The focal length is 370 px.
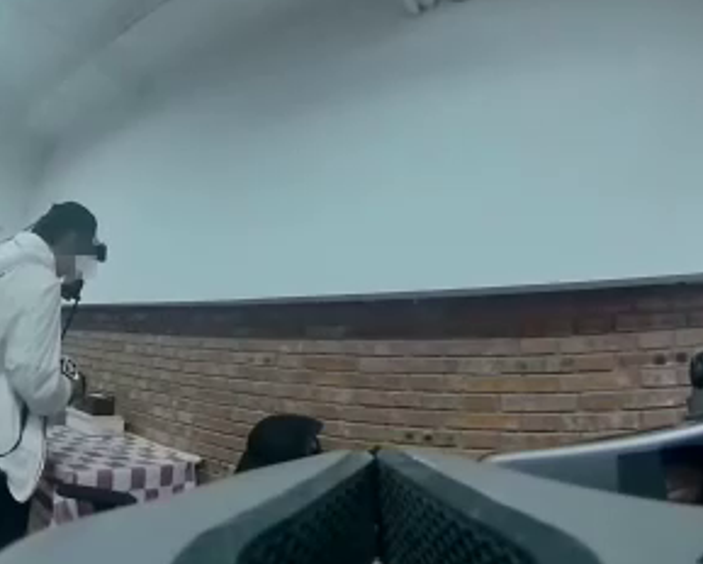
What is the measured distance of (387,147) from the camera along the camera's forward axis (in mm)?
1328

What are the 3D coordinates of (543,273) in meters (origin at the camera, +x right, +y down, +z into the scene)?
(0.559, -0.023, 0.990)

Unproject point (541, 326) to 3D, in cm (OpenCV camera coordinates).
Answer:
(60.0, 14.6, 107.7)

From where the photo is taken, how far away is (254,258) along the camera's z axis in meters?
1.457

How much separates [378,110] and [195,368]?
54.83 inches

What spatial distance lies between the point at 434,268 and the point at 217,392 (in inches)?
42.32

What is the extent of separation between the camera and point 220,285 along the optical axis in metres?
1.501

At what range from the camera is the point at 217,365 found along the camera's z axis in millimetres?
1573

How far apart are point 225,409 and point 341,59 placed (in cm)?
167.4

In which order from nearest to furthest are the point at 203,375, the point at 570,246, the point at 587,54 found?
the point at 570,246, the point at 587,54, the point at 203,375

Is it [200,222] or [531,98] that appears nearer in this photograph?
[531,98]

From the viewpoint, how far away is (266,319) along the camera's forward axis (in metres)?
1.524

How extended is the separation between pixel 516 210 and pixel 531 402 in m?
0.601

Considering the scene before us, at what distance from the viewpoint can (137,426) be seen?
1.698 m

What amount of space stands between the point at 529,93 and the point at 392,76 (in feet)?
1.879

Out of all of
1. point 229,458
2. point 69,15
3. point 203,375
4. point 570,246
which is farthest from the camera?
point 69,15

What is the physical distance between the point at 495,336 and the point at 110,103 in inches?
129.15

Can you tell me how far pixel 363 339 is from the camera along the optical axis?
4.328ft

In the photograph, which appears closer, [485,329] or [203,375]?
[485,329]

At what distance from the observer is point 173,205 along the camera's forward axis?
1.794m

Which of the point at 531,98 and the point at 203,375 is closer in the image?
the point at 531,98

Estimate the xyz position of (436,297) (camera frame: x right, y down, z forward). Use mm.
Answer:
(294, 56, 1246)

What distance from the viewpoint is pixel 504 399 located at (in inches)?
42.01
